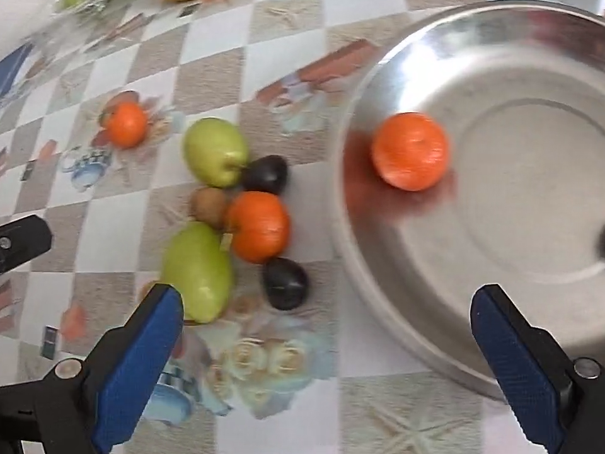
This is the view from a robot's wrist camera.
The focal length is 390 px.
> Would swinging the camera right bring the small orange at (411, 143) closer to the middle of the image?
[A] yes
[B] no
[A] yes
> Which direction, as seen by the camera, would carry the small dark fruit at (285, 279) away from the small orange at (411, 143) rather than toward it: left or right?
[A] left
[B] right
[A] left
